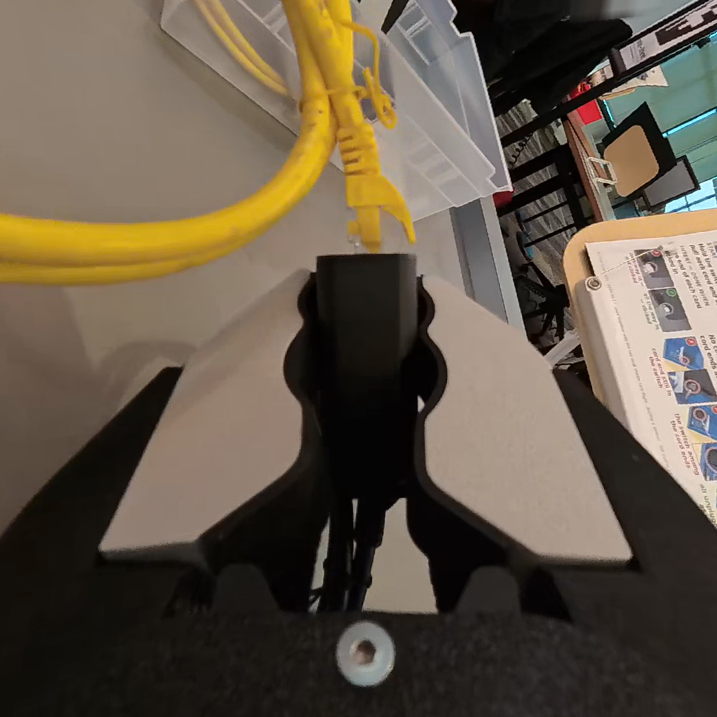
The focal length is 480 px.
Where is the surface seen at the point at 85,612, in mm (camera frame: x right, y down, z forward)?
(-31, 29, 59)

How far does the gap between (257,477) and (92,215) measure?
188mm

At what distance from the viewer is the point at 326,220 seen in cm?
35.3

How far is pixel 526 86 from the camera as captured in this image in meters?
1.432

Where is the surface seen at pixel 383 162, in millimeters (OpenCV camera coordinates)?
(21, -161, 377)

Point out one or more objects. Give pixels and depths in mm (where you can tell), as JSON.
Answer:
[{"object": "framed black-and-white marker board", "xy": [709, 14], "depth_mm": 849}, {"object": "clear plastic bin", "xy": [417, 119]}]

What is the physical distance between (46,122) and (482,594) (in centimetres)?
24.6

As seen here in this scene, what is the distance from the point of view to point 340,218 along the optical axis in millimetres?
370

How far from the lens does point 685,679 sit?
0.174ft

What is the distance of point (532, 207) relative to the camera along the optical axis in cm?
410.9

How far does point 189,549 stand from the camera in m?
0.065

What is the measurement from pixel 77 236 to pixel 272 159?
0.291 m

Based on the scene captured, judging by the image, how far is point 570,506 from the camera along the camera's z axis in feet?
0.228

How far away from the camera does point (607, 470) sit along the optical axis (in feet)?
0.243
